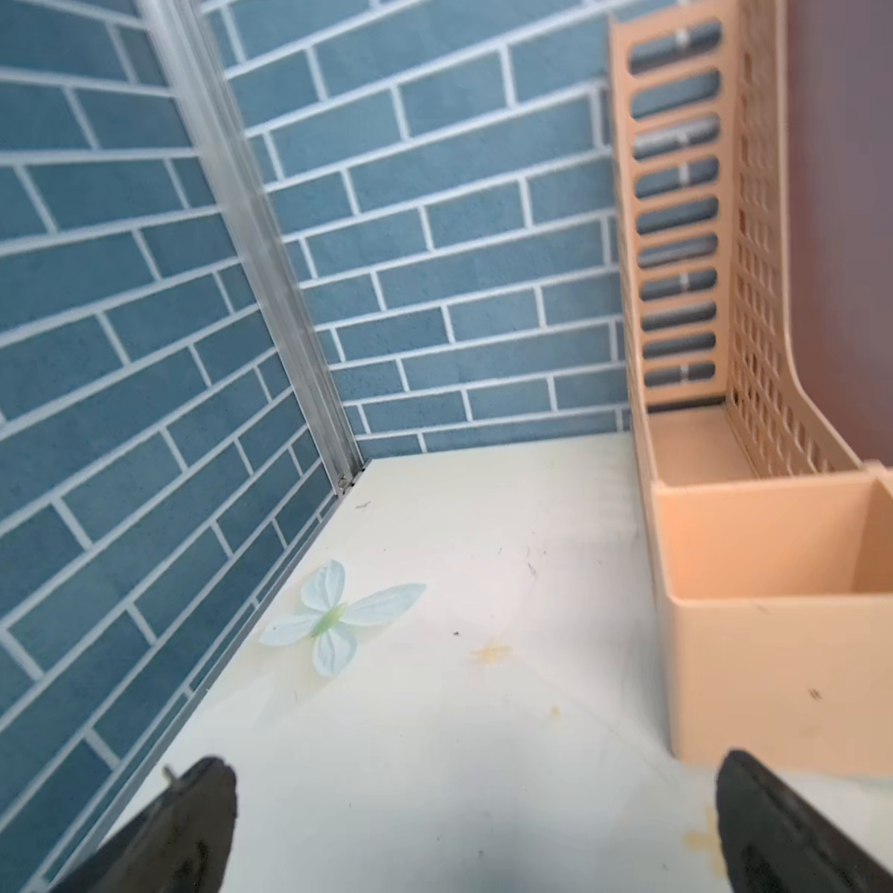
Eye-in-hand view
Is the peach file organizer near column 818, row 643 positioned to the left or right of the gripper in this frame? right
how far ahead of the gripper tips is the peach file organizer near column 818, row 643 along its axis 5.4 centimeters
